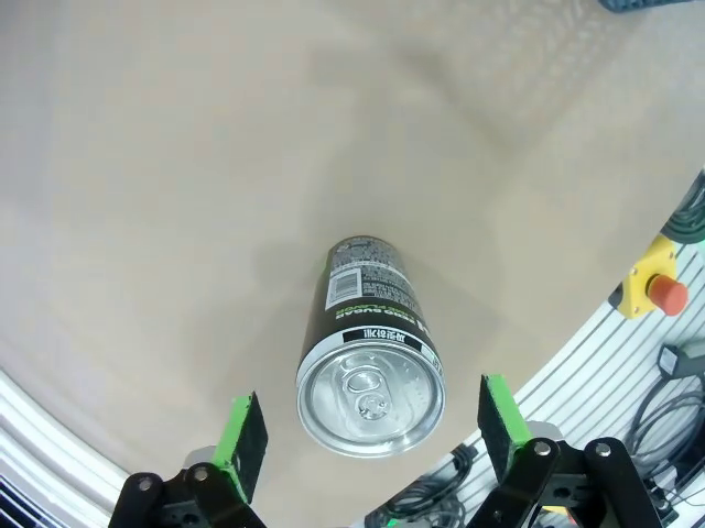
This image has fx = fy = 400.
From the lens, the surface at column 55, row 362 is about 289 millimeters away.
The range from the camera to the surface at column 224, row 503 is 84 millimeters.
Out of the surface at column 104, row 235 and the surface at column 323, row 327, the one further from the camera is the surface at column 104, row 235.
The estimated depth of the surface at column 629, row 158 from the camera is 238 millimeters.
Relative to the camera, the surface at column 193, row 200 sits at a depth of 245 millimeters.
